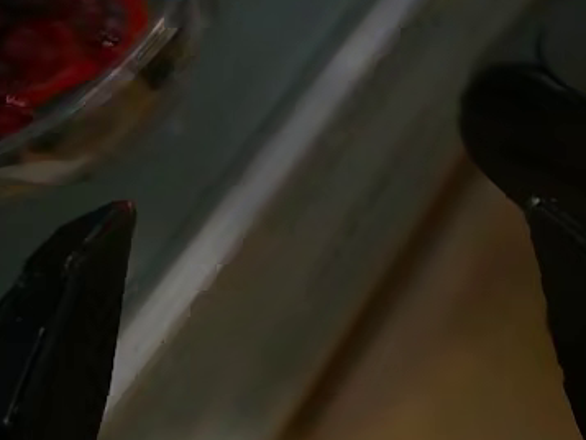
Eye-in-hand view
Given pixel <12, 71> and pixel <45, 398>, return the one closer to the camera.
pixel <45, 398>

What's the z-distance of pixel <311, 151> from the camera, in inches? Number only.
9.4

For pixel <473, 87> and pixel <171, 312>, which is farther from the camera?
pixel <473, 87>

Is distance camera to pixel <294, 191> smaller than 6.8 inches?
No

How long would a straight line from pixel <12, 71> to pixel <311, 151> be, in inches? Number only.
4.1

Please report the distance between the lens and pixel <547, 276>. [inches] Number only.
3.9

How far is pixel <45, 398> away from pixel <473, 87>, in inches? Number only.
8.9

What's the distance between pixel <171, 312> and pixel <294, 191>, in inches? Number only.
2.6

